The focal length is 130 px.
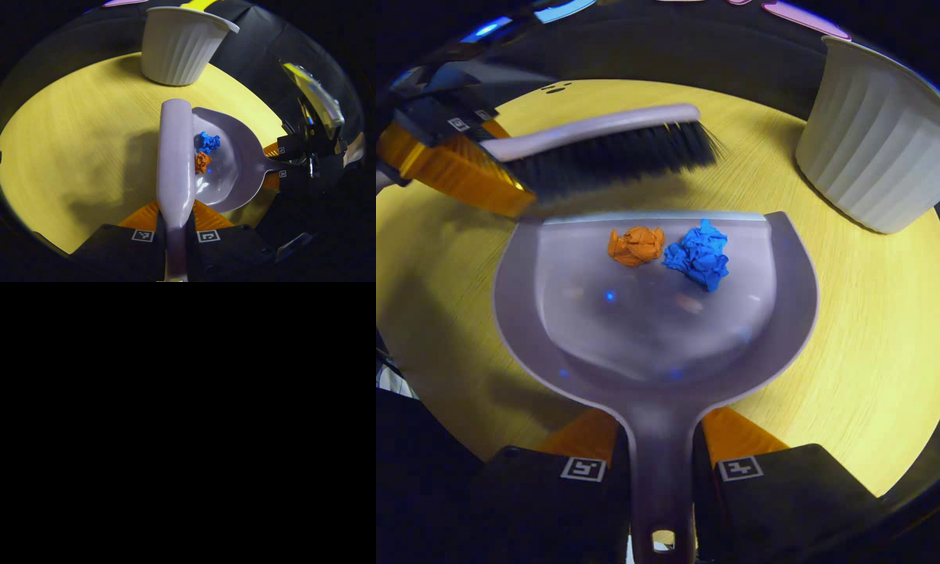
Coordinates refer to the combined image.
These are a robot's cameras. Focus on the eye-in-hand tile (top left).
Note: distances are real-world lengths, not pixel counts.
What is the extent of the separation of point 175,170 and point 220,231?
2.85 inches

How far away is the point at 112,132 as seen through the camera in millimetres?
203

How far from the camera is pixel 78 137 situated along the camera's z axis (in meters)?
0.17

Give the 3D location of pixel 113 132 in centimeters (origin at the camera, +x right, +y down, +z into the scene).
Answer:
(-14.0, -1.8, 20.4)

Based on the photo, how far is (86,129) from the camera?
0.19 m

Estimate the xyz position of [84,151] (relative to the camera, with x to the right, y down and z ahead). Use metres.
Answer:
(-0.190, 0.023, 0.170)

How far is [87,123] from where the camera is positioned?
0.630 feet

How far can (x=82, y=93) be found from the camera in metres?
0.21

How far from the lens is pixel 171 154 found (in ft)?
0.38

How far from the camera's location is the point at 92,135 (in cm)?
18.7

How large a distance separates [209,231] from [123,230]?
0.06 m

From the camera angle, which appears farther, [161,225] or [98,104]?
[98,104]

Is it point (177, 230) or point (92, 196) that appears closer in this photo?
point (177, 230)

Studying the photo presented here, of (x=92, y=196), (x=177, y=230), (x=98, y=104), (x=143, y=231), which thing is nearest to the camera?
(x=143, y=231)

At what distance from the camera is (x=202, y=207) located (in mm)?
112

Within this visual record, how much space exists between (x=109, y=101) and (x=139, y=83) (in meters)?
0.10

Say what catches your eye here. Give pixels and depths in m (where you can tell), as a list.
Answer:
- white ribbed garbage bin (180, 47)
- round yellow table (81, 137): 0.177 m
- dustpan (233, 164)
- small lilac broom (175, 156): 0.115 m

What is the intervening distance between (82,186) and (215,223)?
0.722 feet
